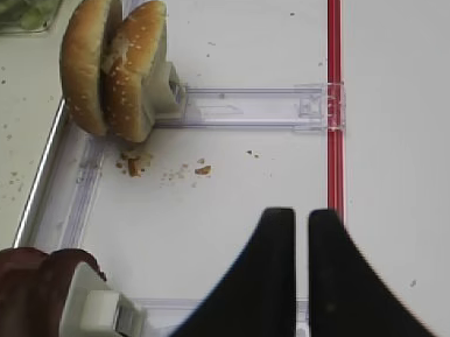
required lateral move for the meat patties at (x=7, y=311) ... left
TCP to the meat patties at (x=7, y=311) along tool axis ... 0.100 m
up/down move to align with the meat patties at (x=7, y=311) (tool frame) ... 0.117 m down
